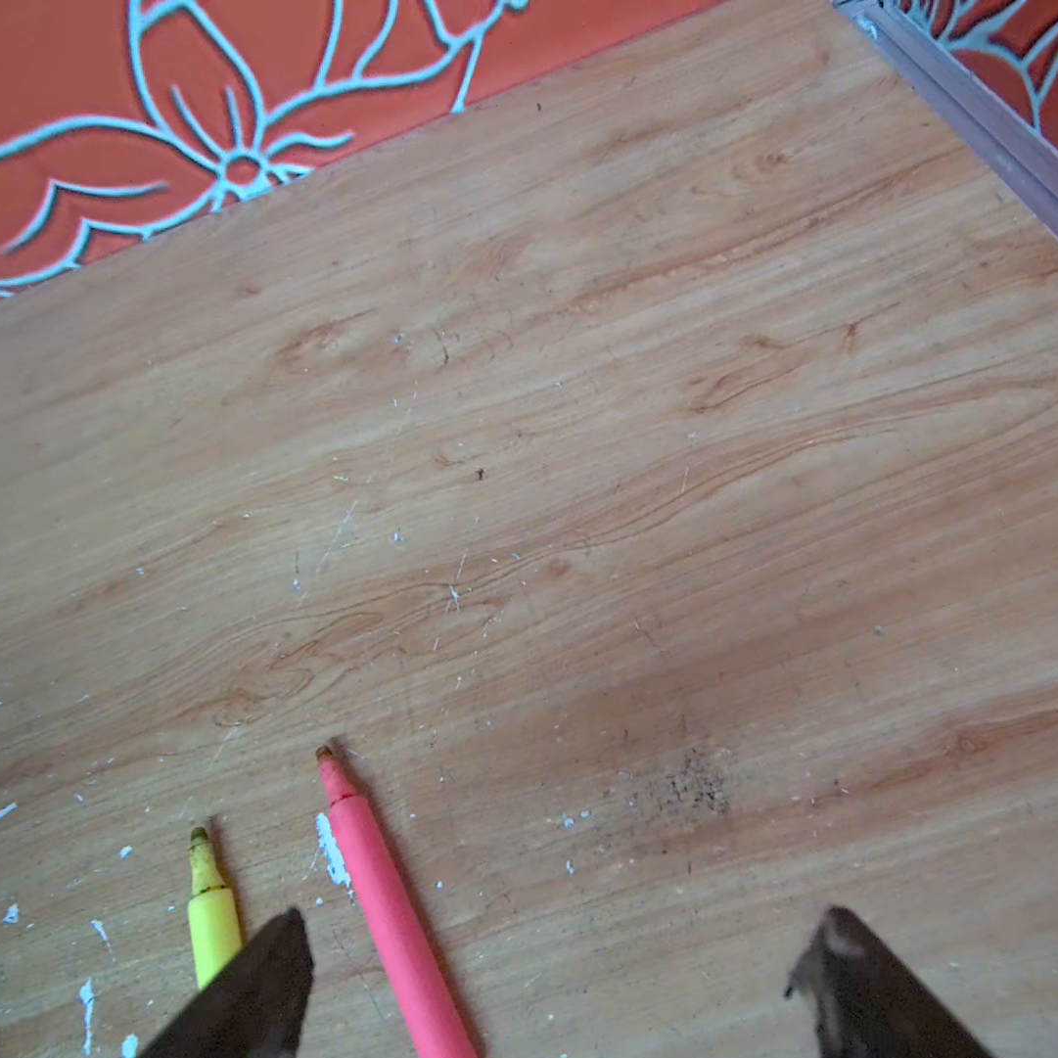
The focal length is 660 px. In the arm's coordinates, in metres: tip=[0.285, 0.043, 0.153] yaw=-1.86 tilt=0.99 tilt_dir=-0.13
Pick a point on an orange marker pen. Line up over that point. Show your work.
Orange marker pen: at (422, 992)
Spot straight below the gripper: (656, 947)
Error right in the image ≈ -0.074 m
Error up in the image ≈ -0.012 m
Image right, in the arm's axes = (cos(yaw), sin(yaw)) = (cos(-1.86), sin(-1.86)) = (-0.285, -0.958)
Image up, in the arm's axes = (-sin(yaw), cos(yaw)) = (0.958, -0.285)
Move = error right × image right + error up × image up = -0.074 × (-0.285, -0.958) + (-0.012) × (0.958, -0.285) = (0.010, 0.074) m
Goal = tip + move = (0.285, 0.043) + (0.010, 0.074) = (0.295, 0.117) m
Length of the move = √(0.010² + 0.074²) = 0.075 m
Lined up before the move (within 0.02 m)? 0.075 ≥ 0.02, so no
